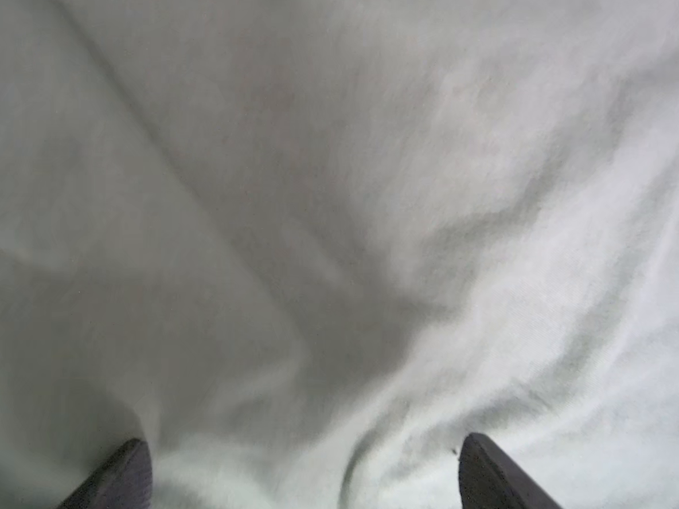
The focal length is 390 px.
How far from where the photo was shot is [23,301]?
0.260 feet

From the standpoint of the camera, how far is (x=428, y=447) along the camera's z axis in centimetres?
14.2

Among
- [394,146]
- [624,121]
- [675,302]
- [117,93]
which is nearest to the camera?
[117,93]

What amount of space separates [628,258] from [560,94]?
2.63 inches

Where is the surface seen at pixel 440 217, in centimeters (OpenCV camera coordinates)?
(2.9, -1.0, 11.7)

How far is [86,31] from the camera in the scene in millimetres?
74

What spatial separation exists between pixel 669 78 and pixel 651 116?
0.01m

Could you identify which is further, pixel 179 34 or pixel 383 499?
pixel 383 499

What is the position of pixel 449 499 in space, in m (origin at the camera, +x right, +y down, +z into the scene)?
(0.041, 0.087, 0.152)

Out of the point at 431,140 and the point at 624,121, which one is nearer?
the point at 431,140

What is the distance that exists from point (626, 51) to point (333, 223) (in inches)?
4.19

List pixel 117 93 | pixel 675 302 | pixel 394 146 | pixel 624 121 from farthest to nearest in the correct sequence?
pixel 675 302 > pixel 624 121 > pixel 394 146 > pixel 117 93

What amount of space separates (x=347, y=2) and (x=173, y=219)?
2.54 inches

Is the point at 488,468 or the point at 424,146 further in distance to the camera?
the point at 424,146

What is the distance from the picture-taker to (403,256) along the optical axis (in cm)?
11.7

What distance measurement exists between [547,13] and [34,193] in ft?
0.45

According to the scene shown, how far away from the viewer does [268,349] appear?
10.7 cm

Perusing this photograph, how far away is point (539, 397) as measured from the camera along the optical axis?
152 millimetres

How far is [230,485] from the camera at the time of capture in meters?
0.11

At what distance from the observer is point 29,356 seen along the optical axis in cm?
8.2

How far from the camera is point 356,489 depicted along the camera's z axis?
0.13 metres

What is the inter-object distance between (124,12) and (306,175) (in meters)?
0.05

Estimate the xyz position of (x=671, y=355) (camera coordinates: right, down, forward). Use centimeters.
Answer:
(14.0, 4.0, 17.7)
